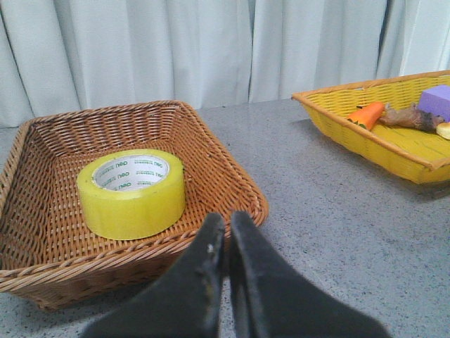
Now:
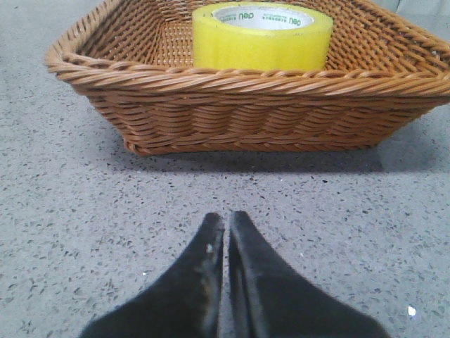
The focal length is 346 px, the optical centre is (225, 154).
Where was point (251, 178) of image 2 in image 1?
hidden
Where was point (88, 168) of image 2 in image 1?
[10, 335]
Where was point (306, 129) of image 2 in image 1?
[170, 265]
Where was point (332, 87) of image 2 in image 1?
[174, 248]
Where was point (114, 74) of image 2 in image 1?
[25, 280]
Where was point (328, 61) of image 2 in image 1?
[191, 180]
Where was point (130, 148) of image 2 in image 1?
[41, 308]
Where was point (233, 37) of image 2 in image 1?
[110, 203]
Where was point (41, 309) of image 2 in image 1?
out of view
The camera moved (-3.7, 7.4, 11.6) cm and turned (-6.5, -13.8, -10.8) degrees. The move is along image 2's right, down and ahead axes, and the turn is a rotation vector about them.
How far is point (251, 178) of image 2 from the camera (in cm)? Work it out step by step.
Same point in image 1: hidden, so can't triangulate
Estimated depth ≈ 21.4 cm
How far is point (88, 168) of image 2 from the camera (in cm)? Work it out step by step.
Same point in image 1: (10, 335)
Lens distortion: small
Corrected for the turn = (10, 335) rotated by (6.5, 13.8, 10.8) degrees = (97, 242)
Parallax in y = 242 - 168 = 74 px
Pixels from centre = 242 - 154 = 88 px
Depth = (focal length × move down - pixels from centre × move ahead) / parallax = (346 × 7.4 - 88 × 11.6) / 74 = (2560.4 - 1020.8) / 74 = 1539.6 / 74 = 20.8 cm
